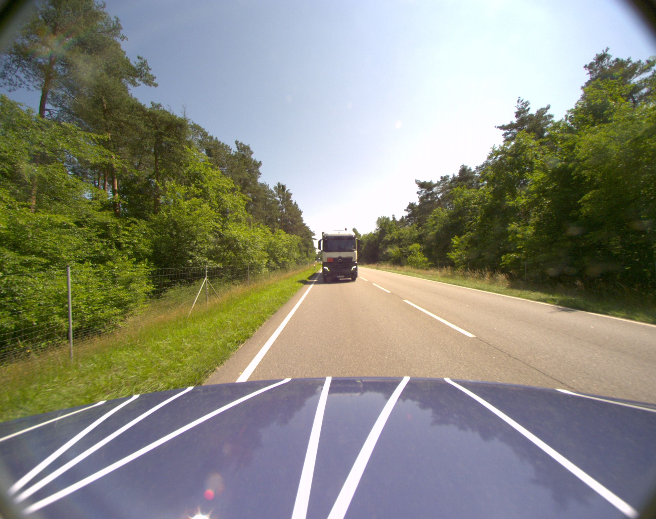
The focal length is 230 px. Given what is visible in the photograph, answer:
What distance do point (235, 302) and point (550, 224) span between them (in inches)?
661

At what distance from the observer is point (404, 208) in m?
72.9

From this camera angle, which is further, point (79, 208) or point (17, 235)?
point (79, 208)

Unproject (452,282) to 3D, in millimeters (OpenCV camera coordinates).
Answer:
(7351, 1238, 13706)

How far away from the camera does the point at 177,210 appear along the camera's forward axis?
13464 mm

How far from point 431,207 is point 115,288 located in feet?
169

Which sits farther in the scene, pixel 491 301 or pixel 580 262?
pixel 580 262

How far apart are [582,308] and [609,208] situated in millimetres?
5201

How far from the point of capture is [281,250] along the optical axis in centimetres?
3001

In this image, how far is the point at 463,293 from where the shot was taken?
1005 centimetres

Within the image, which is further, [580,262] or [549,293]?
[580,262]

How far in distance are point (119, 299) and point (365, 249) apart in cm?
6682

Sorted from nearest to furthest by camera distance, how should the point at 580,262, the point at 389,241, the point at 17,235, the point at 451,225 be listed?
1. the point at 17,235
2. the point at 580,262
3. the point at 451,225
4. the point at 389,241

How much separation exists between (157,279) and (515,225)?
24.0 metres

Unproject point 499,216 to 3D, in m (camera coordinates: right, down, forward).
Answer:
(16.53, -4.40, 22.41)

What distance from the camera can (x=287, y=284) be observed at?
16.2m

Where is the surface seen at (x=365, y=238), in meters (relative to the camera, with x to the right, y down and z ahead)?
(10.96, -7.10, 69.99)

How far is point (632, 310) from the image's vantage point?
6.60m

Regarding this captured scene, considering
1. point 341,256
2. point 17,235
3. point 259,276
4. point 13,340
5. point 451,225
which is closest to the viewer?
point 13,340

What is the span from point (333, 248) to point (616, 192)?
13860mm

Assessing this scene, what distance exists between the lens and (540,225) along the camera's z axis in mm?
12830

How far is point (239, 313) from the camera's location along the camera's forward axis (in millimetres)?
7589

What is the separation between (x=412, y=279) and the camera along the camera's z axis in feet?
55.2
